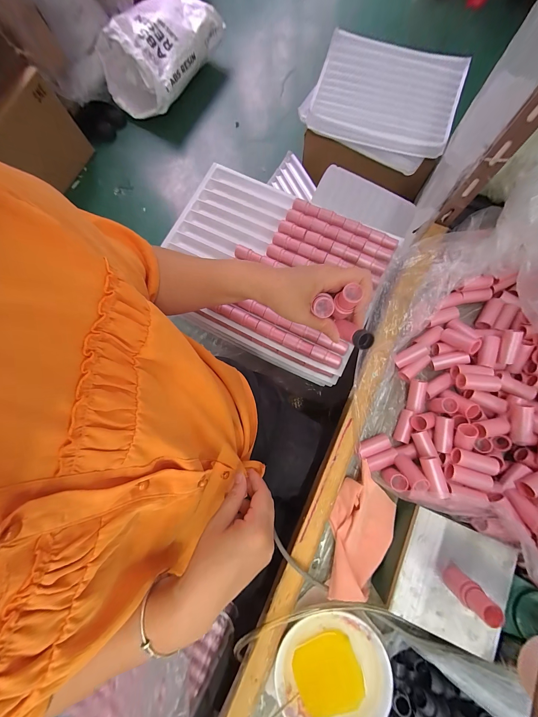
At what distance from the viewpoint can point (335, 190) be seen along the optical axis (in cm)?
84.0

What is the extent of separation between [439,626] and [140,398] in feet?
1.342

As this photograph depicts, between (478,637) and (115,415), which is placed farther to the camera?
(478,637)

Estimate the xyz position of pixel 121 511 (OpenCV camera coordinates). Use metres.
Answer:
(-0.112, 0.116, 0.197)

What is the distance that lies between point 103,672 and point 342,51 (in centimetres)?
153.7

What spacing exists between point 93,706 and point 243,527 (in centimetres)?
67.0

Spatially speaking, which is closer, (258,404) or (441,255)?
(441,255)

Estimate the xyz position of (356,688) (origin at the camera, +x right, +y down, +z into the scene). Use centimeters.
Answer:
(10.0, 38.1, 29.9)

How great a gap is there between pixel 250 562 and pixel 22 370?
0.243 metres

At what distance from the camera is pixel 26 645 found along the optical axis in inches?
5.88

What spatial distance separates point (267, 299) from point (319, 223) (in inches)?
12.52

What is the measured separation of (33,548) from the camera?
0.508 feet

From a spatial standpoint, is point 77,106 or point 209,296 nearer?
point 209,296

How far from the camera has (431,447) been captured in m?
0.344

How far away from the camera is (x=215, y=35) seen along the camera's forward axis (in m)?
1.350

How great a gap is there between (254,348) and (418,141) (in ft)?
2.939

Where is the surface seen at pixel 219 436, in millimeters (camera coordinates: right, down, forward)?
(-63, 100, 331)

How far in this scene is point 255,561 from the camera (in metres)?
0.248

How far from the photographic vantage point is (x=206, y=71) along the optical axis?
141.3cm

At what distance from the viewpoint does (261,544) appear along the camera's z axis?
250 mm

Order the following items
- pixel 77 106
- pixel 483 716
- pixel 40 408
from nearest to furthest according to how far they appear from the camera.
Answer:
pixel 40 408 < pixel 483 716 < pixel 77 106

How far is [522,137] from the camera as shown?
0.291 m

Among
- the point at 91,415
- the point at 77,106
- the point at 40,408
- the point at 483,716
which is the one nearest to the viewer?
the point at 40,408
